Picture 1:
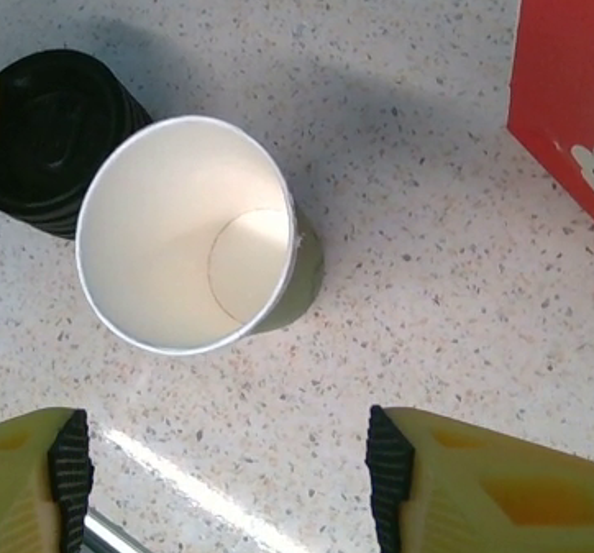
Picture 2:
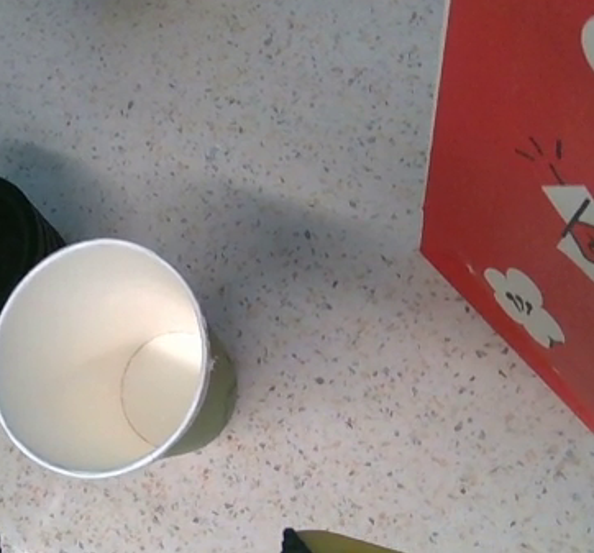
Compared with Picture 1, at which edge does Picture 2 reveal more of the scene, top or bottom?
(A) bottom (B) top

B

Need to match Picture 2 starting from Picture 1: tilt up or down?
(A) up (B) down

A

